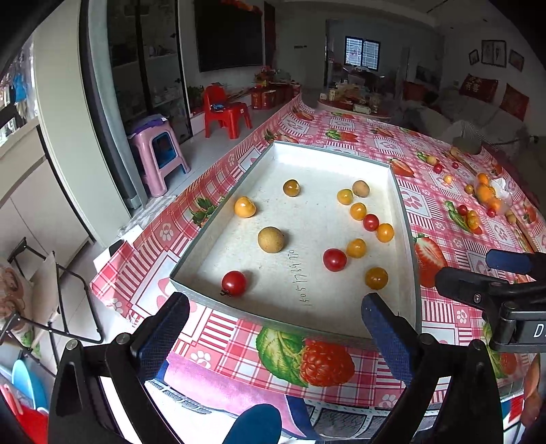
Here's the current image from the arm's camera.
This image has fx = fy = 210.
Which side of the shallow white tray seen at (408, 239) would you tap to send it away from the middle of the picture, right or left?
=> left
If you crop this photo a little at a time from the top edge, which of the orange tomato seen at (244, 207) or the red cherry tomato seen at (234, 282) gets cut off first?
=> the orange tomato
